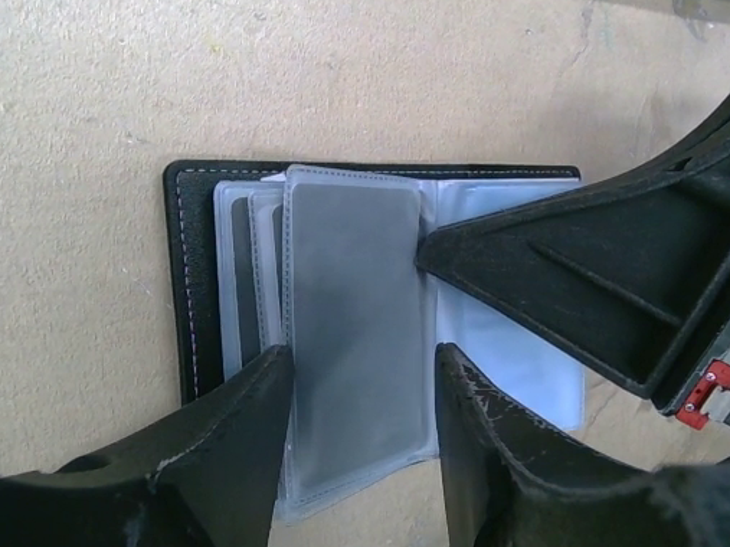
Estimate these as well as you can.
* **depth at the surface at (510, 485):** 6.2 cm
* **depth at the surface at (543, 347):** 21.7 cm
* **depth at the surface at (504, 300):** 17.4 cm
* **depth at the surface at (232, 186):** 16.1 cm
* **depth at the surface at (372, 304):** 18.7 cm
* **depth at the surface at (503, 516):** 6.4 cm
